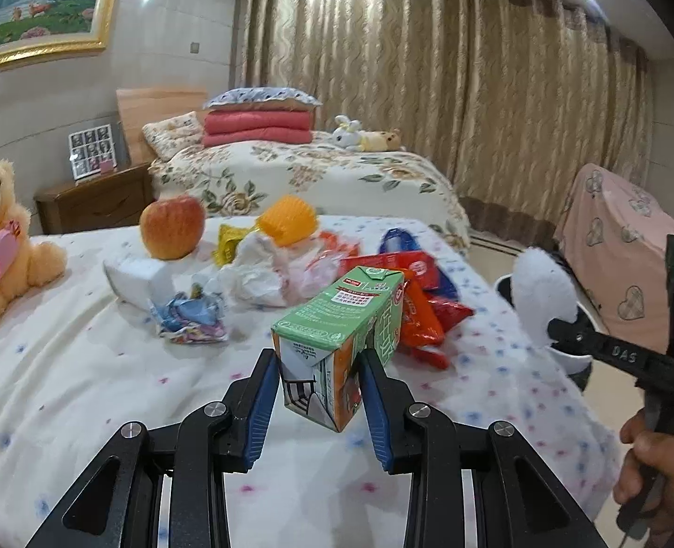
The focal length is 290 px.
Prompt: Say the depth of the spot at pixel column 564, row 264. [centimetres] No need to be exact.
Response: 169 centimetres

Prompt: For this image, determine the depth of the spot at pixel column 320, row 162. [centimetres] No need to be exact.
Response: 106 centimetres

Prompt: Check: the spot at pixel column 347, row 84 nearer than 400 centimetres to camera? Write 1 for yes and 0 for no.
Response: 1

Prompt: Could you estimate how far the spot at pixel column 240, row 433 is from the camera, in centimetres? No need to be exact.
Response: 6 centimetres

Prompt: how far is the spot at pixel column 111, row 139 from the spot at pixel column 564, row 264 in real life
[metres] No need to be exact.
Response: 2.97 metres

